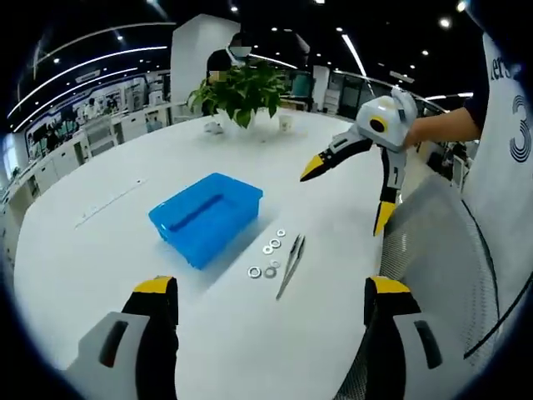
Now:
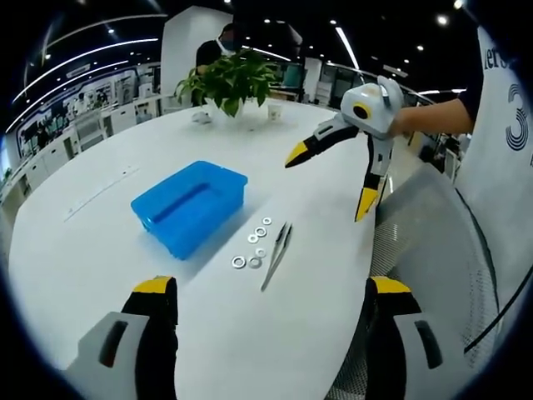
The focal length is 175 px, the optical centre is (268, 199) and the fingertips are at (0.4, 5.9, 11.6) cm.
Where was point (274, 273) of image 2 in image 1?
[289, 284]
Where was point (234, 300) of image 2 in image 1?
[249, 309]
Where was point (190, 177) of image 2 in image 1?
[206, 188]
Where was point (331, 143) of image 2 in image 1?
[345, 156]
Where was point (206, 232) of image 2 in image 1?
[222, 243]
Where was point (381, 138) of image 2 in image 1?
[396, 151]
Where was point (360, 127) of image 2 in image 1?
[374, 139]
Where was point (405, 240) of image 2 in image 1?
[413, 250]
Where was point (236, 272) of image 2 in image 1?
[252, 281]
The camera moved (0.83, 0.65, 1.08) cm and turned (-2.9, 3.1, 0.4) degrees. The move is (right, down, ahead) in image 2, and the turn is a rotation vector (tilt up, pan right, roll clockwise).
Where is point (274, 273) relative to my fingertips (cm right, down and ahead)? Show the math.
Match in image 1: (289, 284)
Lens distortion: small
With the camera's turn undone = (289, 284) rotated by (2.9, -3.1, -0.4) degrees = (280, 273)
Shift in x = 280 - 274 = 6 px, too small to triangulate
Depth by eye: about 21.4 cm
Right of the camera: about 0.8 cm
Down from the camera: about 9.7 cm
Offset = (right, down, depth) - fingertips = (0.8, 9.7, 21.4) - (0.4, 5.9, 11.6) = (0.4, 3.8, 9.8) cm
Would closing now pinch that exact spot? no
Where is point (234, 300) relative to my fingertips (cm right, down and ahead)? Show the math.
Match in image 1: (249, 309)
Lens distortion: too large to triangulate
Depth by eye: about 18.0 cm
Right of the camera: about -4.1 cm
Down from the camera: about 11.9 cm
Offset = (right, down, depth) - fingertips = (-4.1, 11.9, 18.0) - (0.4, 5.9, 11.6) = (-4.5, 6.0, 6.4) cm
Would closing now pinch that exact spot? no
